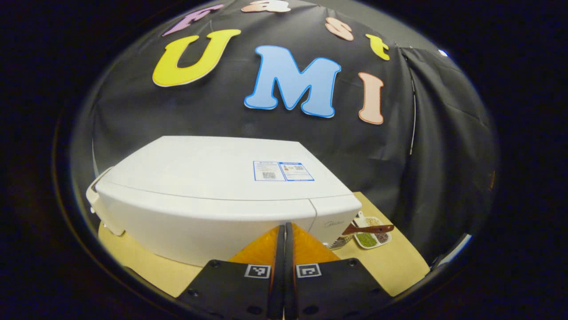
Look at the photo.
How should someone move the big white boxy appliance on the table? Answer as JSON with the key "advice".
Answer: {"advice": "Unplug it first, then lift it with both hands from underneath and keep it level."}
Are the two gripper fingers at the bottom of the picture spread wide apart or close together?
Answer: Close together
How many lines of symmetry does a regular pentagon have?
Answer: A regular pentagon has five lines of symmetry.
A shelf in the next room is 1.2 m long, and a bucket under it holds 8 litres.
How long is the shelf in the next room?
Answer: The shelf is 1.2 m long.
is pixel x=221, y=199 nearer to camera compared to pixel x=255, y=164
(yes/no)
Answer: yes
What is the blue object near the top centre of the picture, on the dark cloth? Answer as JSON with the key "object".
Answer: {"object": "a cut-out letter M"}
